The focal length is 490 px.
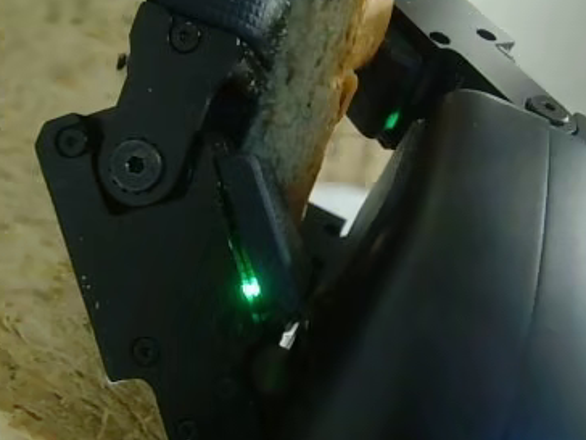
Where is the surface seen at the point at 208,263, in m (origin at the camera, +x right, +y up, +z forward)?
(-0.013, -0.007, 0.077)

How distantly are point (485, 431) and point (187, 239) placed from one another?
4.9cm

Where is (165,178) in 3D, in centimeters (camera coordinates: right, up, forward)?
(-2.0, 0.7, 7.6)

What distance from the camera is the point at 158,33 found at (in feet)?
0.249

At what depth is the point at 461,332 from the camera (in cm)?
6.0

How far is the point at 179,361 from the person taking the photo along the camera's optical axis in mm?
78

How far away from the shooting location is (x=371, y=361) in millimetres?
61

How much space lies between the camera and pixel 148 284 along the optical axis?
7.8cm

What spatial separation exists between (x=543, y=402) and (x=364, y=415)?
0.84 inches

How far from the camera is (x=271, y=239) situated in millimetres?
78

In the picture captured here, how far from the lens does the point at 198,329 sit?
0.077 meters

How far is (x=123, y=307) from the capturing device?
3.07 inches

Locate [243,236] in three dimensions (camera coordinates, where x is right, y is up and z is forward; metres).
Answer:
(-0.008, -0.003, 0.078)

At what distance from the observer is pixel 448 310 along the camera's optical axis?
61 millimetres
